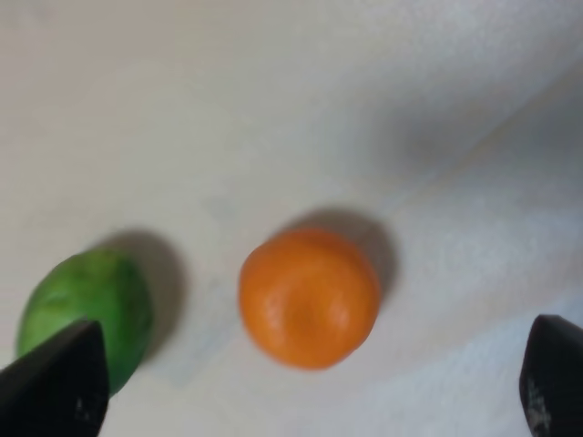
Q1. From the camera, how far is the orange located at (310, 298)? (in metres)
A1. around 0.228 m

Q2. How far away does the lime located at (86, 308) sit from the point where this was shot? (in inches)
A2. around 9.1 in

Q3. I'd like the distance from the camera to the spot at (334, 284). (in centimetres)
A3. around 22.8 cm

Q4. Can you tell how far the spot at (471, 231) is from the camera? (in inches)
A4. around 10.1 in

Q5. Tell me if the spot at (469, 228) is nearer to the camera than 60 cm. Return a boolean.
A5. true

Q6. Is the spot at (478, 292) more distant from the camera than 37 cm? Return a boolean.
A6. false

